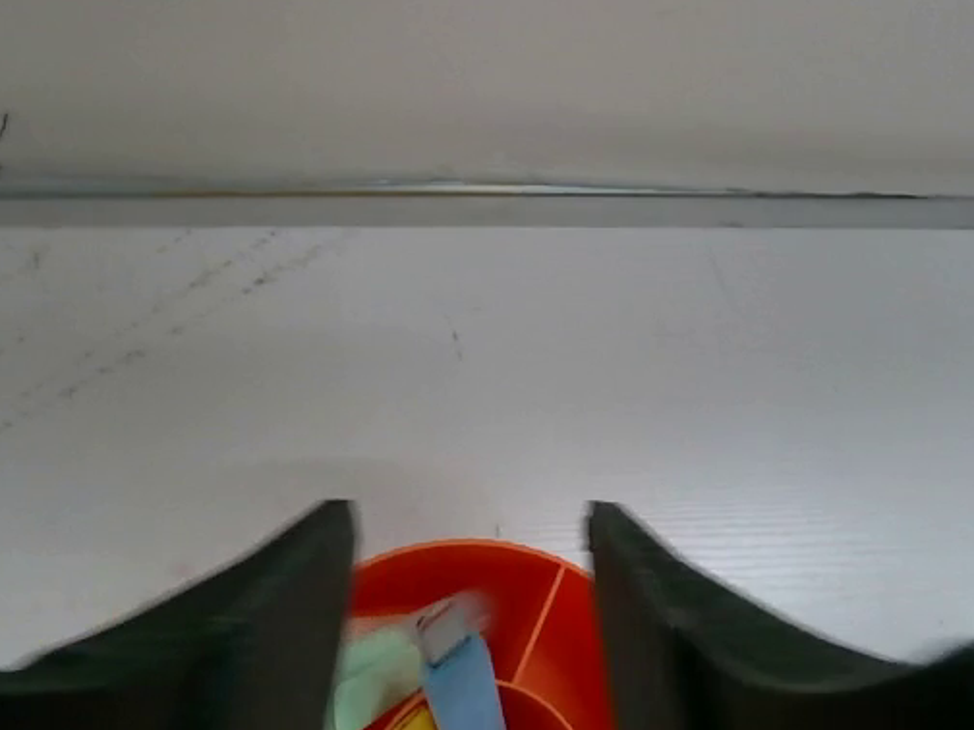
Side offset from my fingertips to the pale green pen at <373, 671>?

Left 1 inch

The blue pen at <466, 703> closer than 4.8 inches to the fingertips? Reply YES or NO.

YES

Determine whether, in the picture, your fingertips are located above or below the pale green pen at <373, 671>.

Above

